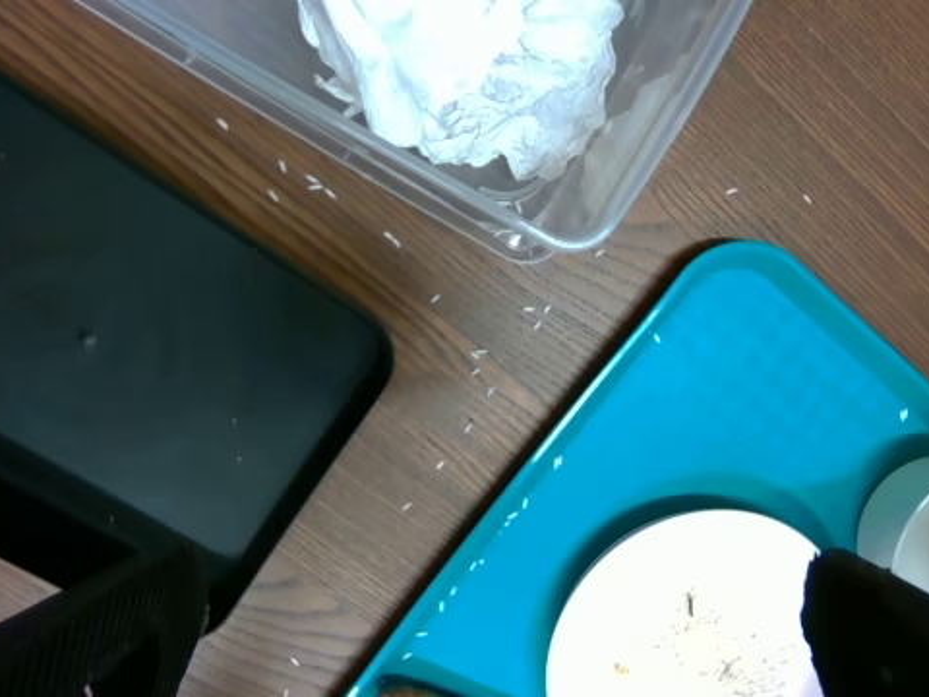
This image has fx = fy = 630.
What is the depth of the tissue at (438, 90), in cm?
31.0
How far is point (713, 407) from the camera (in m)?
0.36
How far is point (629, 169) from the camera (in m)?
0.24
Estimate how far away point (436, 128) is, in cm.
29.7
